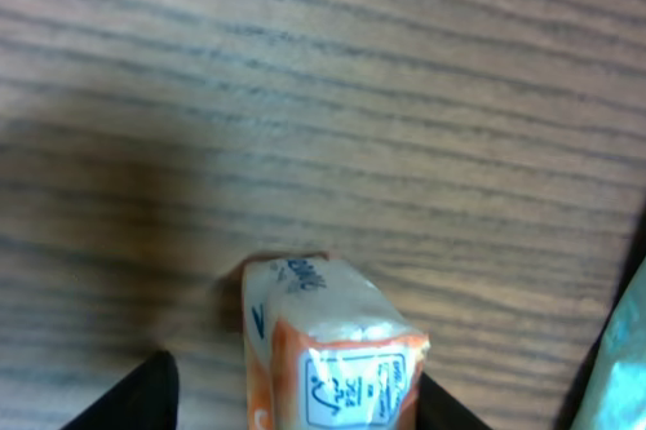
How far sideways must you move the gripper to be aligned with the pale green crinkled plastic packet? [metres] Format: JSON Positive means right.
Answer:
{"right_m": 0.114}
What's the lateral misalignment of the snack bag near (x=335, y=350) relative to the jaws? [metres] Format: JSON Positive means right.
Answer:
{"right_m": 0.009}
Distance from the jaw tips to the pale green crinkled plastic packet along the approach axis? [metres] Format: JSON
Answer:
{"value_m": 0.025}
